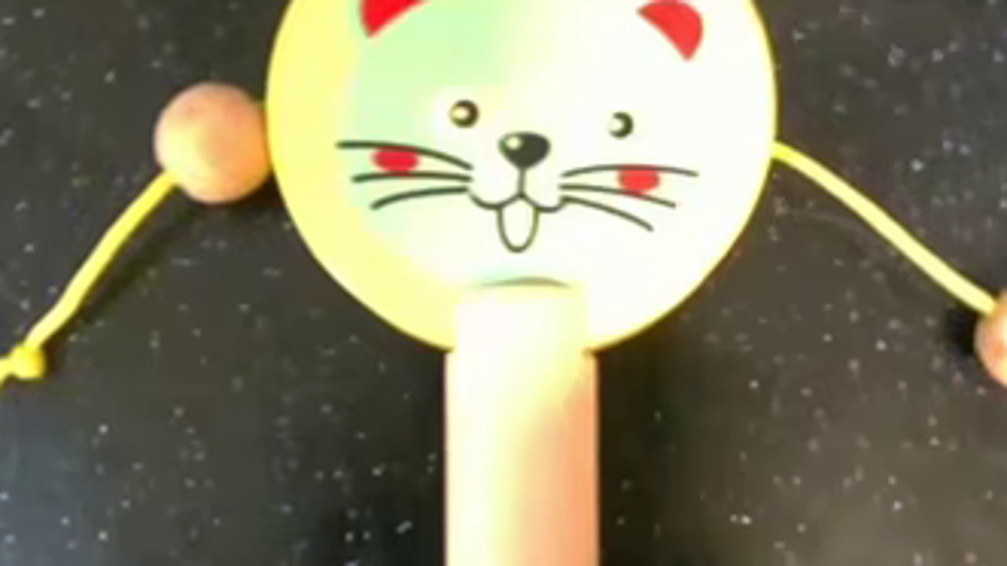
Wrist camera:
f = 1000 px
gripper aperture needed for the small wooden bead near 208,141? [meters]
0.010
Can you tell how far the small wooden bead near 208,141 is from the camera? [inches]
3.8
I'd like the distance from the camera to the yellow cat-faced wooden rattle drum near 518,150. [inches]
3.8
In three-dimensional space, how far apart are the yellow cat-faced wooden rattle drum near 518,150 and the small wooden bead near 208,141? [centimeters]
3.0
